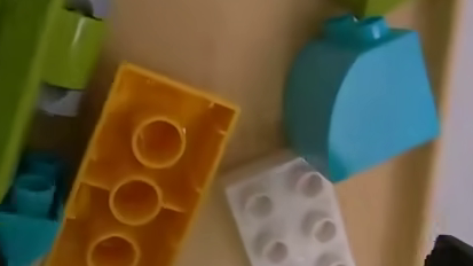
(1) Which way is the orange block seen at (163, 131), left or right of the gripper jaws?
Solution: Pretty sure it's left.
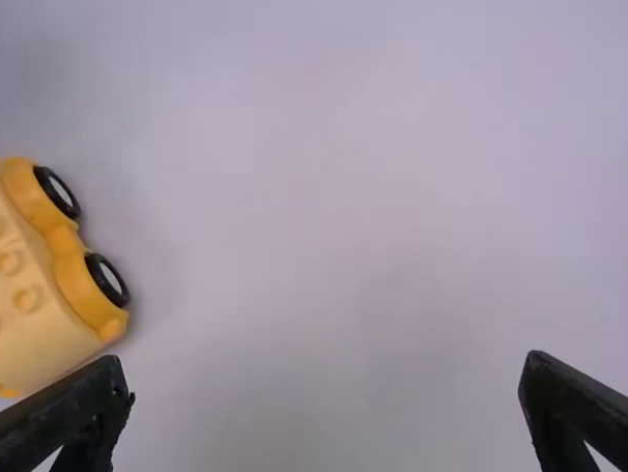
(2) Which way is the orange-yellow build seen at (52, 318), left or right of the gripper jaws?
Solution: Pretty sure it's left.
